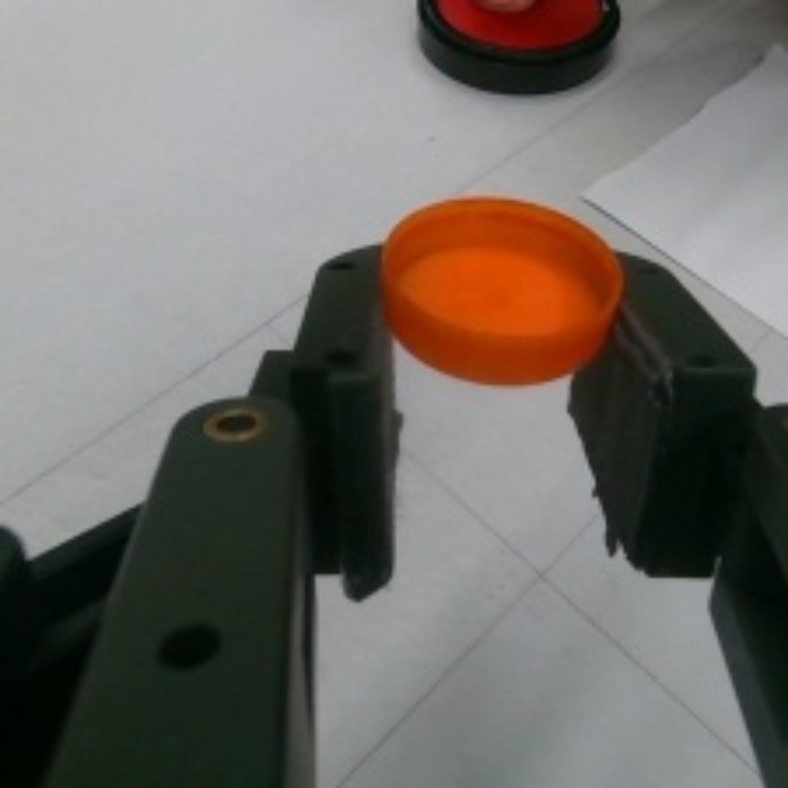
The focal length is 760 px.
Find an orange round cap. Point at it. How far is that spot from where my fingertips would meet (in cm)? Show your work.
Where the fingertips would meet: pixel (468, 352), depth ≈ 10.8 cm
Orange round cap: pixel (502, 281), depth ≈ 10.7 cm
Ahead = object depth - fingertip depth = 10.7 - 10.8 = -0.1 cm
Right of the fingertips ≈ 0.5 cm
Down from the fingertips ≈ -1.0 cm
Straight-line distance = √(ahead² + right² + down²) = √((-0.1)² + 0.5² + (-1.0)²) = 1.1 cm
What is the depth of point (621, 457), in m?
0.095
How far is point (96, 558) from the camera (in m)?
0.075
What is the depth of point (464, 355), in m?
0.096
